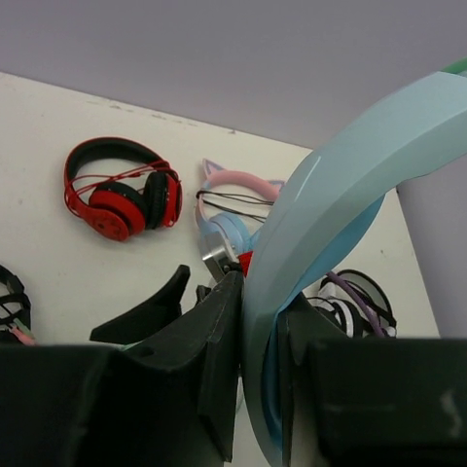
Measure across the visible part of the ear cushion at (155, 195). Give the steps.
Actual size ≈ 8.3 cm
Edges: (155, 172), (155, 228)
Apparent size = 228 − 172 = 56 px
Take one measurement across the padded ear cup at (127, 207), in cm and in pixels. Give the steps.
Actual size ≈ 7.8 cm
Edges: (97, 187), (145, 220)
Apparent size = √((145 − 97)² + (220 − 187)²) = 58 px
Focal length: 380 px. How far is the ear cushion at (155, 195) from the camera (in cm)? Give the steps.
Distance from the camera = focal length × actual size ÷ apparent size = 380 × 8.3 ÷ 56 = 56.3 cm
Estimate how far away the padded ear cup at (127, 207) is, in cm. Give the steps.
Distance from the camera = focal length × actual size ÷ apparent size = 380 × 7.8 ÷ 58 = 51.1 cm
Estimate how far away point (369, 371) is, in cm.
3.2
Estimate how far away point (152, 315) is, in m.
0.393
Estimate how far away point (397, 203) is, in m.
0.945
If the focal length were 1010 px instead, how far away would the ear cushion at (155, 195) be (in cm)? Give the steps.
Distance from the camera = focal length × actual size ÷ apparent size = 1010 × 8.3 ÷ 56 = 149.7 cm
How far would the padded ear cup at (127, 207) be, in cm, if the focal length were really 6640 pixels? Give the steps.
Distance from the camera = focal length × actual size ÷ apparent size = 6640 × 7.8 ÷ 58 = 893.0 cm
